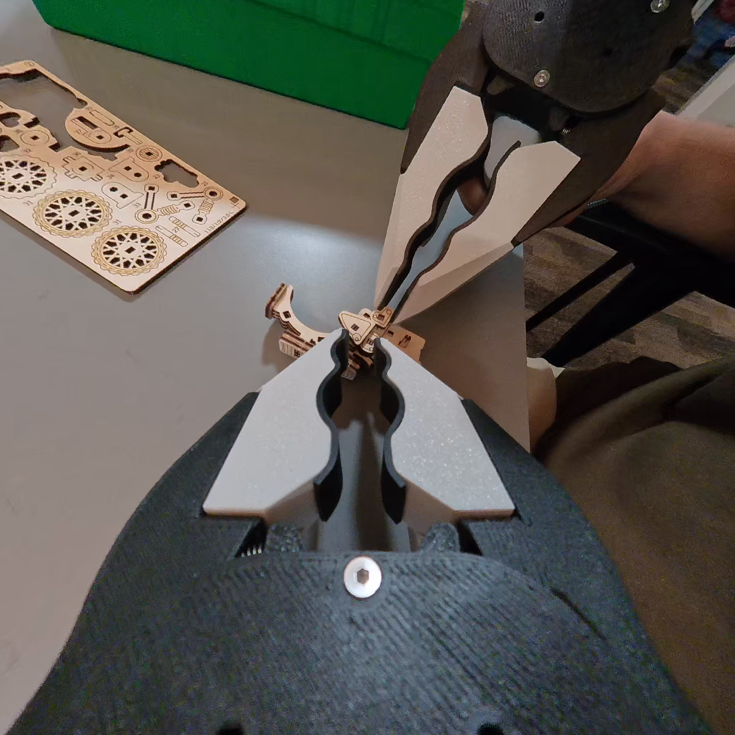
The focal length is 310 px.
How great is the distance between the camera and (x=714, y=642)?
13.7cm

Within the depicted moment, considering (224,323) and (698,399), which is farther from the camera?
(698,399)

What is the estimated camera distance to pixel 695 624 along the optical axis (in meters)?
0.14

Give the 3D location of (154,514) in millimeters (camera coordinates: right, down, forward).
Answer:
(-43, 30, 63)

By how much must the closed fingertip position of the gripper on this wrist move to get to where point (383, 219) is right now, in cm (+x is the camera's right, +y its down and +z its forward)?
(1.2, -9.4, 7.3)

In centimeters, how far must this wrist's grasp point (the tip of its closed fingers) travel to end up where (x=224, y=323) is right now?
7.9

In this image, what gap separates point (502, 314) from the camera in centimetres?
22.0

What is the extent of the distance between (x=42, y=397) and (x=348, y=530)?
0.484 ft

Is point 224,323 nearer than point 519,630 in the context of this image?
No

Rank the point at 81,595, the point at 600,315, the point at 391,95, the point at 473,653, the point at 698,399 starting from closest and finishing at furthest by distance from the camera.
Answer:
the point at 473,653, the point at 81,595, the point at 698,399, the point at 391,95, the point at 600,315

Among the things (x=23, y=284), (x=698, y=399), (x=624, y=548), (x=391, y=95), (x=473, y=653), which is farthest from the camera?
(x=391, y=95)

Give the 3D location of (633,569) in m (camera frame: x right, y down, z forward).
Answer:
(0.142, 0.108, 0.165)

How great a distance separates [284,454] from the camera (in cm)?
7.6

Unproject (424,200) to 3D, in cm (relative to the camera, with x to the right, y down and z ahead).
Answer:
(2.6, -7.7, 14.3)

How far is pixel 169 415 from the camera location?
14.4cm

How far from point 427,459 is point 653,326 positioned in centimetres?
188.7

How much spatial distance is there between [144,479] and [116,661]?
11.0 cm

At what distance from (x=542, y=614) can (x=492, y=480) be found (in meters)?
0.03

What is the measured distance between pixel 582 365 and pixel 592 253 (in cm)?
66.8

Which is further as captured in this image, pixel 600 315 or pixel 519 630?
pixel 600 315

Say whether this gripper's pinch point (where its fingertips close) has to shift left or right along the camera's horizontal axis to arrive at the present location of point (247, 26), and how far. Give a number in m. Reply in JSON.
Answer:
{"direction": "left", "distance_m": 0.082}

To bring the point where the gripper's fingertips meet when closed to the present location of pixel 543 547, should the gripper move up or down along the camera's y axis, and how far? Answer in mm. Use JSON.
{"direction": "down", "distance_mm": 48}

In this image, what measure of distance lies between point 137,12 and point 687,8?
0.30m

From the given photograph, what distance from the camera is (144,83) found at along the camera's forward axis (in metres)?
0.22

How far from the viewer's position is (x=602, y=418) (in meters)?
0.22

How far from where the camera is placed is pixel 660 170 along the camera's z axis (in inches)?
7.69

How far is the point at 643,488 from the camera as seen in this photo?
0.19 m
